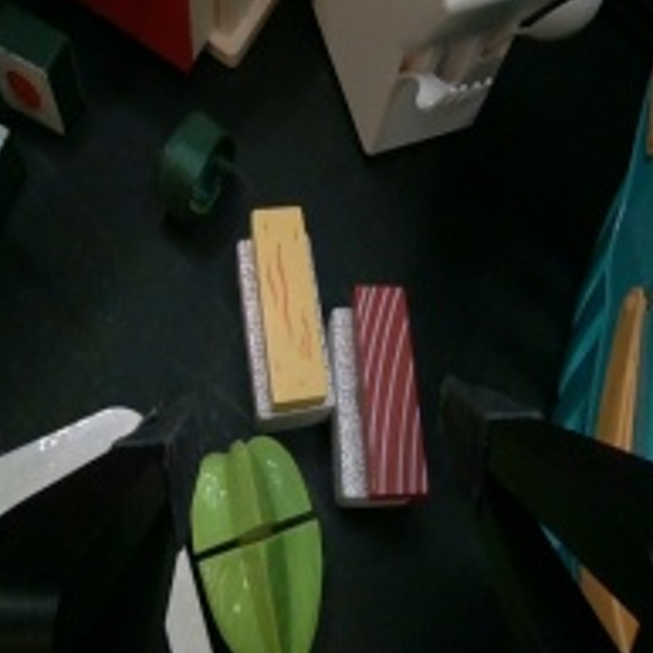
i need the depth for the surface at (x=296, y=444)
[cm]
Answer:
26.0 cm
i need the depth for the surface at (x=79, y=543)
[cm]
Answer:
7.7 cm
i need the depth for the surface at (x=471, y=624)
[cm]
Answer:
24.8 cm
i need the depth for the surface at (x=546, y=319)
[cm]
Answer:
30.5 cm
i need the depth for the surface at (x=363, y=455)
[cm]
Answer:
24.0 cm
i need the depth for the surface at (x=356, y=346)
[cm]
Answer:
25.0 cm
